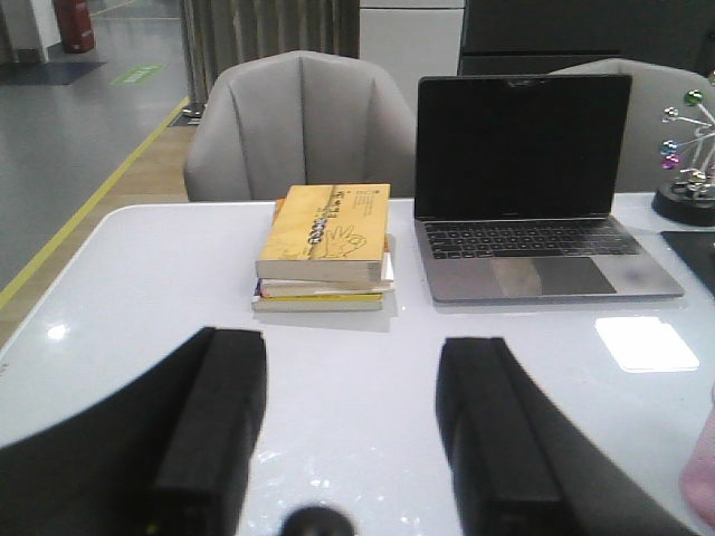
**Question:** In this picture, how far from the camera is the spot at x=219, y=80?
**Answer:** About 111.6 cm

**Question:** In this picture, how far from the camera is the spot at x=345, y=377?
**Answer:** About 55.0 cm

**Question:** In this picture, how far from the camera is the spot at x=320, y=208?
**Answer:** About 73.6 cm

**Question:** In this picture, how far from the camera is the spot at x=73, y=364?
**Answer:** About 57.1 cm

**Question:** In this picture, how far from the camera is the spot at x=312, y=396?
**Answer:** About 52.8 cm

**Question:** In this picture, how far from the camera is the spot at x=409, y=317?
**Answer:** About 63.5 cm

